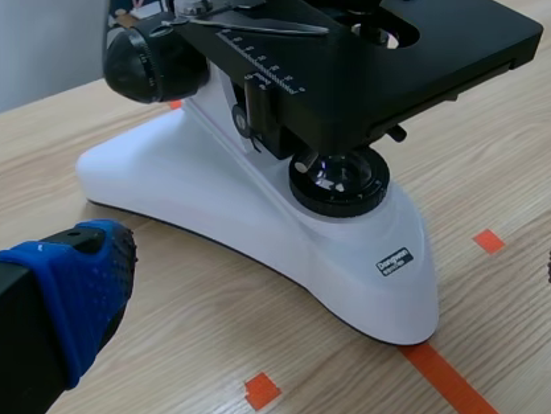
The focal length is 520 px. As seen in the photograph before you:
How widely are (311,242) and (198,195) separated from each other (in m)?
0.10

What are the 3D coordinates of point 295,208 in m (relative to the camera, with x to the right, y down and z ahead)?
(0.013, 0.001, 0.329)

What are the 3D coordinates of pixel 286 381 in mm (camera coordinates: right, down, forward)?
(7, 110, 320)

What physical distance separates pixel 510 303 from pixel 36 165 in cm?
41.0

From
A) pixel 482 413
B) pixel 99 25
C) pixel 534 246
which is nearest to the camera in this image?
pixel 482 413

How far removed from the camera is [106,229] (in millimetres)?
107

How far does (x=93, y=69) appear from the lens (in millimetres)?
1456

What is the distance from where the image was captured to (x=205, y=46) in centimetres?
25.9

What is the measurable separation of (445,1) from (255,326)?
22.6cm

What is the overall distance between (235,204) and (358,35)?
0.14 meters

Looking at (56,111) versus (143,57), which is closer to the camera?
(143,57)

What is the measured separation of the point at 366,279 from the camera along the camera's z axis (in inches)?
12.16

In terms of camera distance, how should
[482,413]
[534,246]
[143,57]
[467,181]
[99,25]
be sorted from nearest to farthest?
[482,413] < [143,57] < [534,246] < [467,181] < [99,25]

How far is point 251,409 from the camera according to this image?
12.14 inches

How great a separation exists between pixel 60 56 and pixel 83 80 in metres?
0.09

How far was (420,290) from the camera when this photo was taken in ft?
1.04

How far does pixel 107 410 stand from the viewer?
1.018ft

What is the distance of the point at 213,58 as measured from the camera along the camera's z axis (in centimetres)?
25.7

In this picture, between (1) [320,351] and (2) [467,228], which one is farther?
(2) [467,228]

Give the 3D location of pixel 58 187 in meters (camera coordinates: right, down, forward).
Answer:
(-0.184, -0.016, 0.454)

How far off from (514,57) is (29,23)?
4.366 feet

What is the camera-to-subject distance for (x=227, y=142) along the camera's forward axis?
0.37 metres

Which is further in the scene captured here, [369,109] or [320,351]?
[320,351]
